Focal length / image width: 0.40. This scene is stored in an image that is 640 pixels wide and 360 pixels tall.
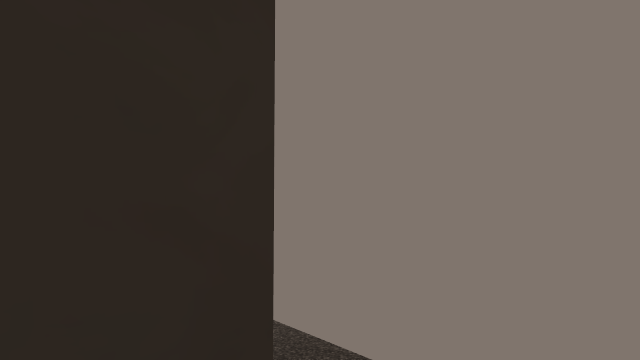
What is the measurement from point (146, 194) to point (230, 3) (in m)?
0.434

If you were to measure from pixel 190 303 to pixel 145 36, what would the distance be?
45.8 centimetres

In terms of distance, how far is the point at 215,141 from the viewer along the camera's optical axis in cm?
54.3

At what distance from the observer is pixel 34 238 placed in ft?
1.165

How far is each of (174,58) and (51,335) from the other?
17.59 inches

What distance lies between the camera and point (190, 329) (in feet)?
1.569

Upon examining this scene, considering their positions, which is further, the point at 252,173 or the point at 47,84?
the point at 252,173

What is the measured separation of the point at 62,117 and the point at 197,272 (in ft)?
1.000

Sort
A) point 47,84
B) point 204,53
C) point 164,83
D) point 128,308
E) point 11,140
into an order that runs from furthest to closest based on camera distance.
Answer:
point 204,53 → point 164,83 → point 128,308 → point 47,84 → point 11,140

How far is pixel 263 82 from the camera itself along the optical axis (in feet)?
2.103

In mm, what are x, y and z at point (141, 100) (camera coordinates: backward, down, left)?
(-457, -129, 290)

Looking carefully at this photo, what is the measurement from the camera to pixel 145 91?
0.463 m

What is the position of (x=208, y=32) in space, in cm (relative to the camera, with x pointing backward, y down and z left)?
(-55.4, -29.1, 22.0)

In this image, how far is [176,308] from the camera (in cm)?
46.6

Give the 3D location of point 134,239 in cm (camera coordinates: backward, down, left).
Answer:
(-43.2, 9.2, 28.5)

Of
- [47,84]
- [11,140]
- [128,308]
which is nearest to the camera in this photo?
[11,140]

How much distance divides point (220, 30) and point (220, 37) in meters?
0.015

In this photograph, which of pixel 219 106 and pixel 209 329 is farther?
pixel 219 106

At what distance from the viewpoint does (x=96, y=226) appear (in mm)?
401

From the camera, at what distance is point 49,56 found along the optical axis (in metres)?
0.381

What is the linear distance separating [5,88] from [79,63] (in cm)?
8.9

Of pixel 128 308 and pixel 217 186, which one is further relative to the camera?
pixel 217 186

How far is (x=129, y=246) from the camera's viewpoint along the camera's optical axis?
427 mm
